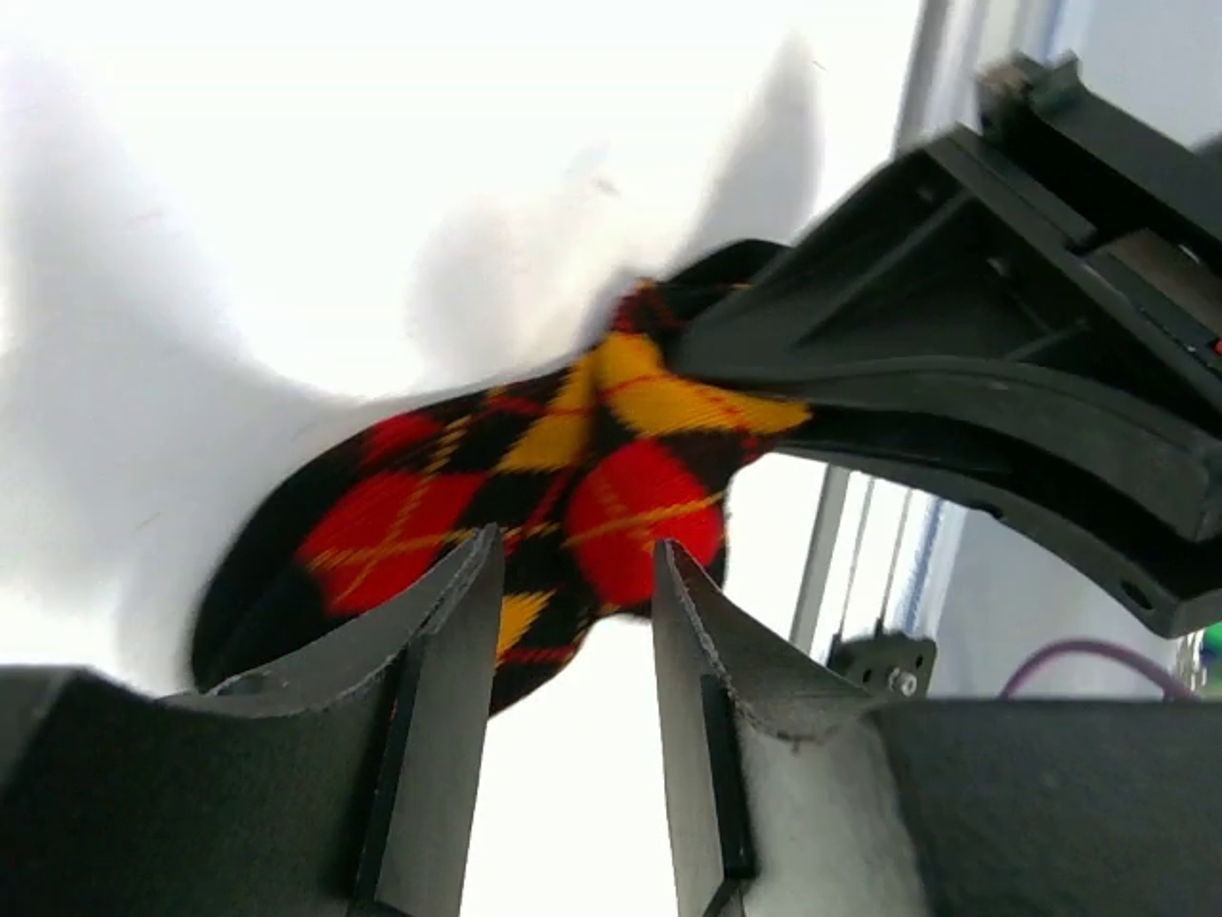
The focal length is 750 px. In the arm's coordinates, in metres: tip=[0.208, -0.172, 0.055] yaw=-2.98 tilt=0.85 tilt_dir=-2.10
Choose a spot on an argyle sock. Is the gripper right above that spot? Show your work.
Argyle sock: pixel (596, 459)
Going straight down, the gripper lands at: (490, 501)
Error right in the image ≈ 0.022 m
Error up in the image ≈ 0.011 m
Image right, in the arm's axes = (cos(yaw), sin(yaw)) = (cos(-2.98), sin(-2.98)) = (-0.987, -0.161)
Image up, in the arm's axes = (-sin(yaw), cos(yaw)) = (0.161, -0.987)
Move = error right × image right + error up × image up = 0.022 × (-0.987, -0.161) + 0.011 × (0.161, -0.987) = (-0.020, -0.014) m
New position = tip + move = (0.208, -0.172) + (-0.020, -0.014) = (0.188, -0.186) m
Distance to move = √((-0.020)² + (-0.014)²) = 0.024 m
Lined up (within 0.02 m)? 0.024 ≥ 0.02, so no
